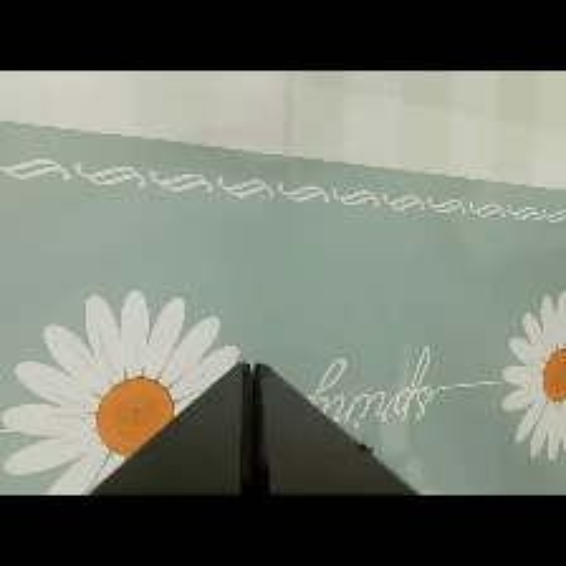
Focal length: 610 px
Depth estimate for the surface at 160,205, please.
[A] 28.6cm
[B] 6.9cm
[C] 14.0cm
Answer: [A]
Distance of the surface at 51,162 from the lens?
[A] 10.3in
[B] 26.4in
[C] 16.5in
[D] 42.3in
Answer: [A]
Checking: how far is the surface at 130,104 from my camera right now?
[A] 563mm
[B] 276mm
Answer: [B]
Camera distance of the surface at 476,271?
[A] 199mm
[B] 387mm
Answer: [B]
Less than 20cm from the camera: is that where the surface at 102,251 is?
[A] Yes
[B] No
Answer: [B]
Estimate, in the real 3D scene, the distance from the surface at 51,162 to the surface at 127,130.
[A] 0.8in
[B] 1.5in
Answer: [B]
